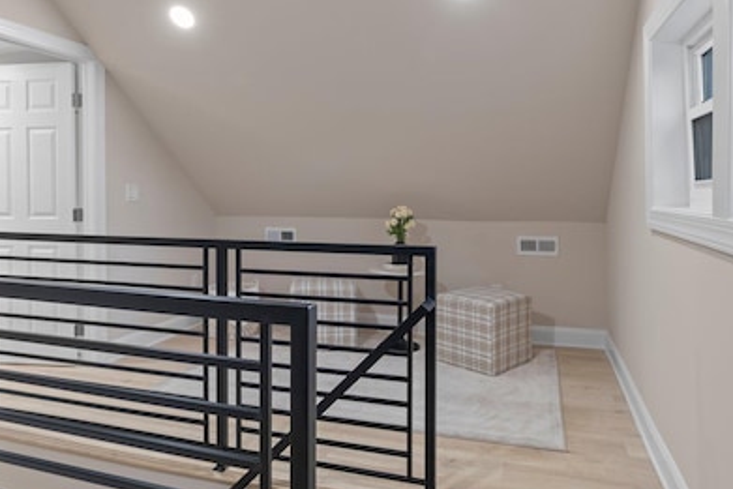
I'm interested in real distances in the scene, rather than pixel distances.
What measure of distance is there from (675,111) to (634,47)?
668 mm

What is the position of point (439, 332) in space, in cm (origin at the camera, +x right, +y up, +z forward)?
(49, -58, 410)

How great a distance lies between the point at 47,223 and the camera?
3903mm

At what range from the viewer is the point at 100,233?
156 inches

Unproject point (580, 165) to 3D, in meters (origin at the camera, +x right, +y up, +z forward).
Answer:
(1.38, 0.52, 3.90)

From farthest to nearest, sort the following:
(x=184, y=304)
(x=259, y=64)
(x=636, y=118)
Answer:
(x=259, y=64)
(x=636, y=118)
(x=184, y=304)

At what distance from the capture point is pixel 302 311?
3.49ft

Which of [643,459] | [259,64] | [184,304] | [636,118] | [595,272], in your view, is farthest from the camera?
[595,272]

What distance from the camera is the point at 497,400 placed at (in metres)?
3.33

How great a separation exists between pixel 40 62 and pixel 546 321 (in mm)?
3992

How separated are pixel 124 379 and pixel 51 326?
93cm

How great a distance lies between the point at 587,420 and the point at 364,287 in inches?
85.8

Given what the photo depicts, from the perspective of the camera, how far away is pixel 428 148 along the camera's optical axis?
4.00 meters

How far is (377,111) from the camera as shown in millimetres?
3798

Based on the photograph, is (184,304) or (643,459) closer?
(184,304)

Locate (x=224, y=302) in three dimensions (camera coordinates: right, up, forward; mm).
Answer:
(-271, -108, 1158)

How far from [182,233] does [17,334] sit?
11.4ft

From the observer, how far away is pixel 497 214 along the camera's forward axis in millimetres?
4459

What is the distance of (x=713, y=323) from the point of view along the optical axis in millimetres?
1773

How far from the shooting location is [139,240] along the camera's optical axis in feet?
8.86

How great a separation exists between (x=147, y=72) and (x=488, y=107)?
2.26 m

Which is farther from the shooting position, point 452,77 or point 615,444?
point 452,77

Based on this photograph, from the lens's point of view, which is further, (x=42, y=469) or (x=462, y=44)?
(x=462, y=44)
